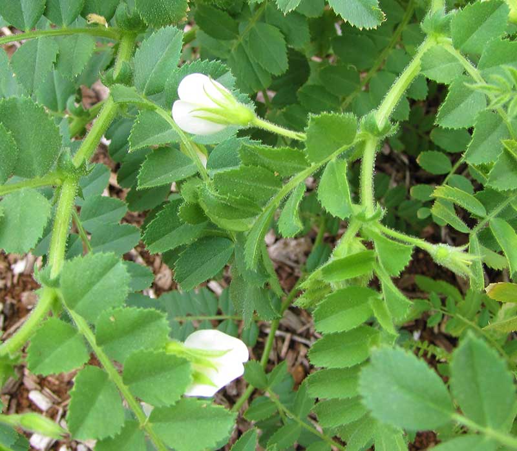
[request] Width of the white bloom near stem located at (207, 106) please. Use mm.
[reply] 8 millimeters.
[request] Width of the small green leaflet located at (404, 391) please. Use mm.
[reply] 11 millimeters.
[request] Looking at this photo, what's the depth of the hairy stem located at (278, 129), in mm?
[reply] 139 millimeters.
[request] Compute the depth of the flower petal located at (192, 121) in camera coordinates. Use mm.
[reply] 141 millimeters.
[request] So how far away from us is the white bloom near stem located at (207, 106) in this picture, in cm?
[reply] 14.0 centimeters.
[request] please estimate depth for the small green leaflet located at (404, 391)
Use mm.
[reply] 110 millimeters.
